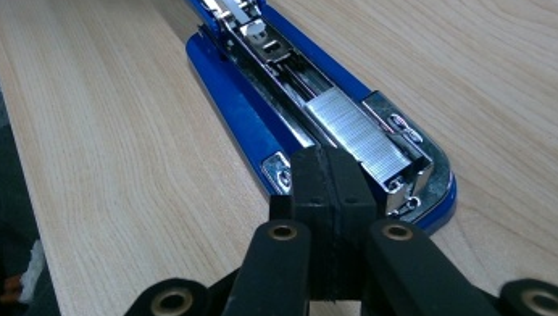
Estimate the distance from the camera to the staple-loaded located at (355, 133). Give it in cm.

Approximately 10.3 cm.

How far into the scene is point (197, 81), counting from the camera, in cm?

Approximately 16.9 cm.

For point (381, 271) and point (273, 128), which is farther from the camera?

Point (273, 128).

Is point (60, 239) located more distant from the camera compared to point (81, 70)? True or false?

False.

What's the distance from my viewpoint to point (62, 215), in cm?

Approximately 14.3 cm.

